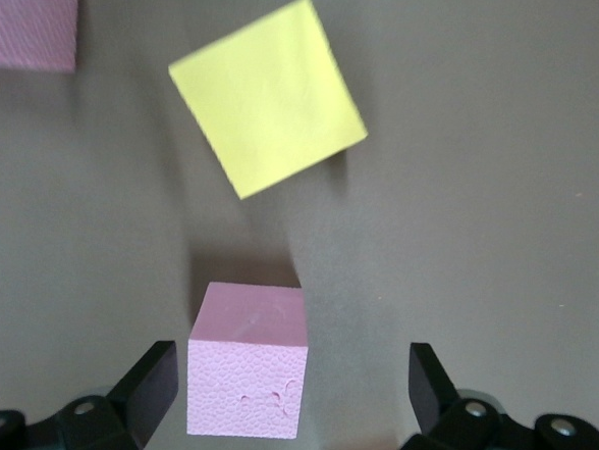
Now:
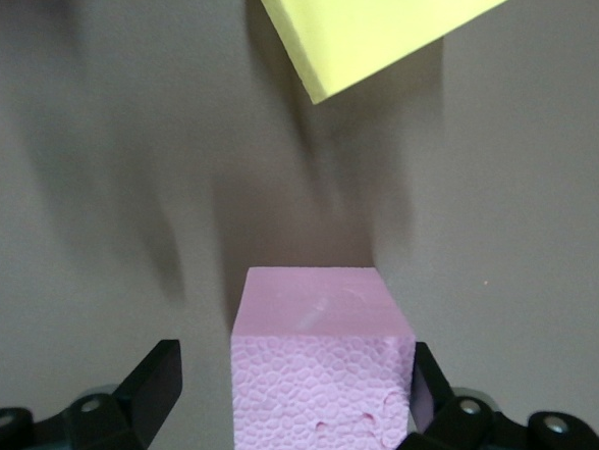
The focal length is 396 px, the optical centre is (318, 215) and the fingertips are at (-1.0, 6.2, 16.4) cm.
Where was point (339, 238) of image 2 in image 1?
[274, 265]
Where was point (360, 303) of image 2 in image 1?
[280, 319]
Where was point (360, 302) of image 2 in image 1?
[281, 318]
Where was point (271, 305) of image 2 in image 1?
[219, 317]
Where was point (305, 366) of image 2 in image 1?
[235, 361]
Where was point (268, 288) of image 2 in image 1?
[219, 302]
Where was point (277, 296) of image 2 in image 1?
[225, 309]
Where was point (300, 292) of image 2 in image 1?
[241, 307]
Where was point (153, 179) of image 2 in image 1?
[142, 226]
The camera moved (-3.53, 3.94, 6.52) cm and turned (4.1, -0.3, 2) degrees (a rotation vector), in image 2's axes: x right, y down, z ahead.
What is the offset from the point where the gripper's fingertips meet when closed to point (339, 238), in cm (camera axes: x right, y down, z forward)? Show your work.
Match in image 1: (274, 265)
Lens distortion: small
Without the rotation = (274, 265) rotated by (-4.1, 0.3, -2) degrees = (278, 296)
Parallax in x = 278 - 339 = -61 px
Pixels from centre = 278 - 318 = -40 px
Depth = (focal length · move right - pixels from centre · move ahead) / parallax = (396 · (-3.53) - (-40) · 6.52) / (-61) = (-1397.88 - (-260.8)) / (-61) = -1137.08 / (-61) = 18.6 cm
Right of the camera = (x - centre x) · depth / focal length = (339 - 318) · 18.6 / 396 = 1.0 cm
Down from the camera = (y - centre y) · depth / focal length = (238 - 215) · 18.6 / 396 = 1.1 cm
From the fingertips = (right, down, depth) - fingertips = (1.0, 1.1, 18.6) - (-1.0, 6.2, 16.4) = (2.0, -5.1, 2.2) cm
Would closing now pinch that exact spot? no
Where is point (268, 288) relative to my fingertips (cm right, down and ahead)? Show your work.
Match in image 1: (219, 302)
Lens distortion: small
Without the rotation = (219, 302) rotated by (-4.1, 0.3, -2) degrees = (223, 336)
Parallax in y = 336 - 288 = 48 px
Pixels from centre = 336 - 215 = 121 px
Depth = (focal length · move down - pixels from centre · move ahead) / parallax = (396 · 3.94 - 121 · 6.52) / 48 = (1560.24 - 788.92) / 48 = 771.32 / 48 = 16.1 cm
Right of the camera = (x - centre x) · depth / focal length = (268 - 318) · 16.1 / 396 = -2.0 cm
Down from the camera = (y - centre y) · depth / focal length = (288 - 215) · 16.1 / 396 = 3.0 cm
From the fingertips = (right, down, depth) - fingertips = (-2.0, 3.0, 16.1) - (-1.0, 6.2, 16.4) = (-1.0, -3.2, -0.3) cm
Would closing now pinch that exact spot? no
